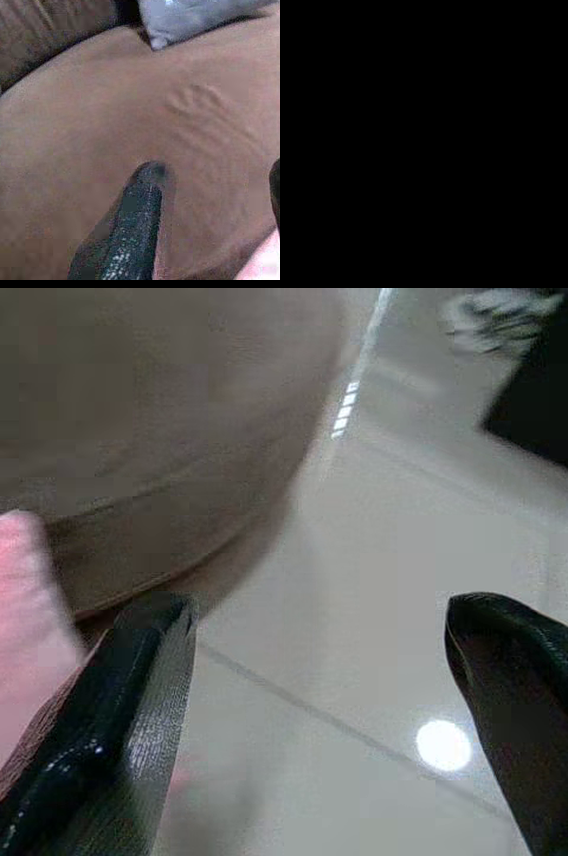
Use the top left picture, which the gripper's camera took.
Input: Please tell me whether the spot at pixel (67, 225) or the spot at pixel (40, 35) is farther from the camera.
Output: spot at pixel (40, 35)
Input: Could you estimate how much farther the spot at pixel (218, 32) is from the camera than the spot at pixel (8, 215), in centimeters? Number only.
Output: 21.2
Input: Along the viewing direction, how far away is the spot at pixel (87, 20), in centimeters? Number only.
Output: 71.9
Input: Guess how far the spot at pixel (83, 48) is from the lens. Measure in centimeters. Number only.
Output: 68.9
